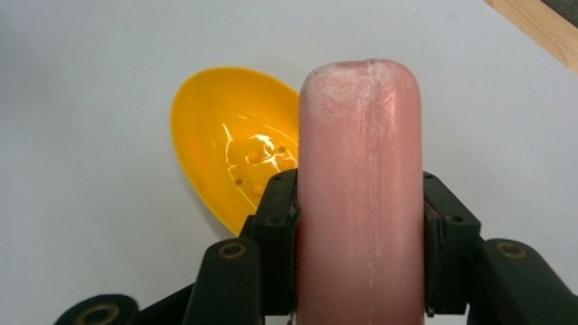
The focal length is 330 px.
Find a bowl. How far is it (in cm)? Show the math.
Pixel: (231, 156)
Endpoints: (189, 182), (278, 80)
Apparent size = sqrt((278 - 189)**2 + (182 - 80)**2) = 135 px
True size ~ 7.2 cm
Distance = focal length * true size / apparent size = 330 * 7.2 / 135 = 17.6 cm
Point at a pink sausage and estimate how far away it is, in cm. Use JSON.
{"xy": [362, 200], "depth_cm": 7.5}
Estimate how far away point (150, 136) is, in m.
0.230
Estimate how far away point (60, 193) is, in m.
0.217
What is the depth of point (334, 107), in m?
0.076
